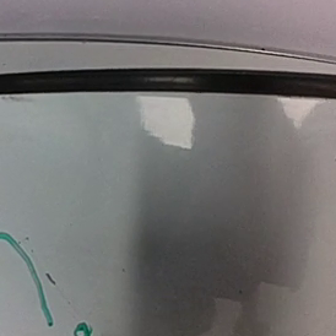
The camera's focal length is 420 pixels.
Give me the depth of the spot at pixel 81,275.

0.118m or so.

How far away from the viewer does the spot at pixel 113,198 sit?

The camera is 0.110m from the spot at pixel 113,198.

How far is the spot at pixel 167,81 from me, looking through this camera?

0.101m, roughly.

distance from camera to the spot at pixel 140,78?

About 0.102m from the camera.

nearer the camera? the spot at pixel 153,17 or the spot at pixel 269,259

The spot at pixel 269,259, by the look of it.

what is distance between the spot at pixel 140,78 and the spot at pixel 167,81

Estimated: 0.007m.

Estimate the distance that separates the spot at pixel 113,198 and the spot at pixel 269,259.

I get 0.045m.

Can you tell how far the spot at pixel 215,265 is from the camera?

0.112m from the camera.

